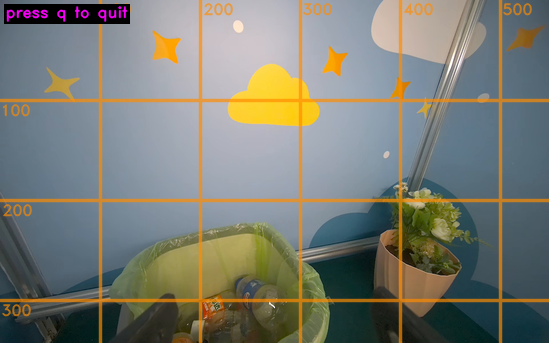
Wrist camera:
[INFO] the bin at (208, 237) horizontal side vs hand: Left.
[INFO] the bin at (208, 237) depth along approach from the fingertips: 24.2 cm.
